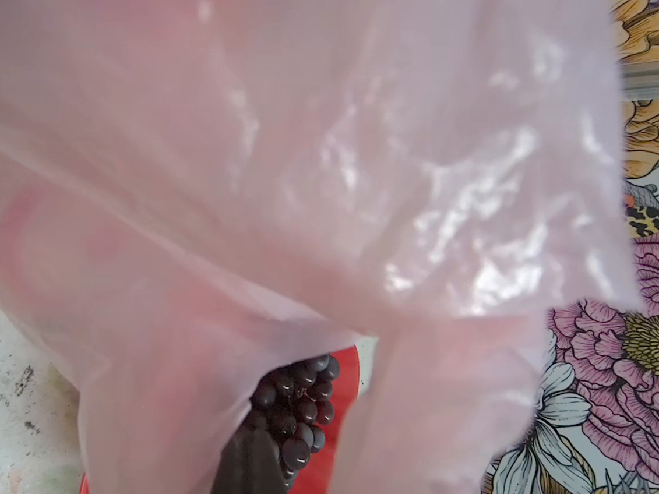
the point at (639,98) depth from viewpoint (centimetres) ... 74.2
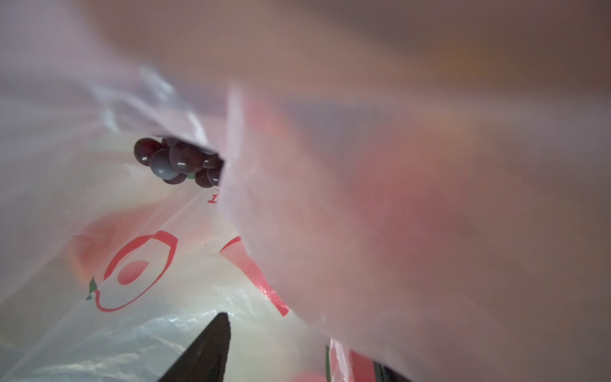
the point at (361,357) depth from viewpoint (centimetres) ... 11.4
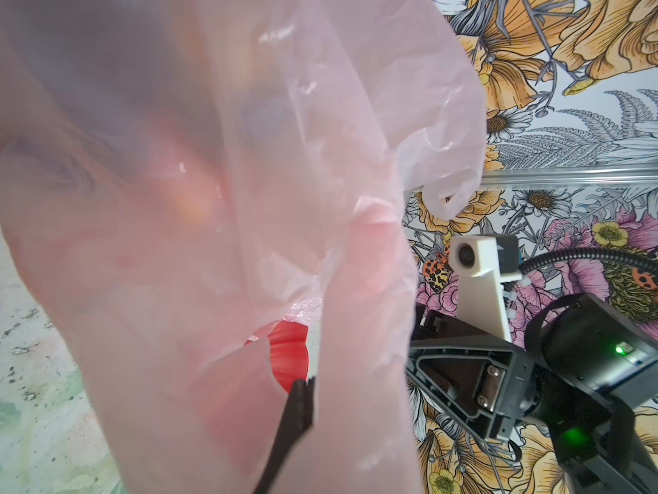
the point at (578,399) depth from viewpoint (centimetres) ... 27.2
